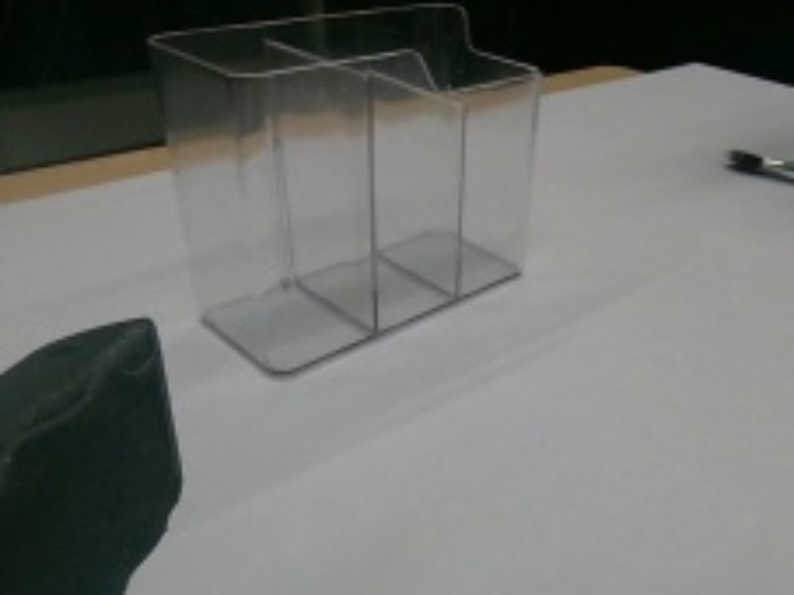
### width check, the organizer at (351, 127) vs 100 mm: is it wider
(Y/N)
Y.

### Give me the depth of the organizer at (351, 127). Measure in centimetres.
It's about 23.5 cm away.

